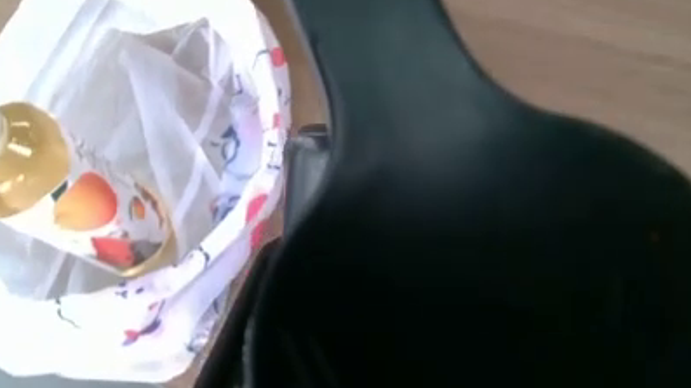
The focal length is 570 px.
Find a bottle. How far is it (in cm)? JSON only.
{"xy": [39, 181], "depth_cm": 32.0}
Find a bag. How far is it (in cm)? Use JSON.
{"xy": [32, 310], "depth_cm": 34.4}
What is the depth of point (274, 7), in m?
0.48
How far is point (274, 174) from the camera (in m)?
0.36
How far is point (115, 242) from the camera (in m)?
0.39
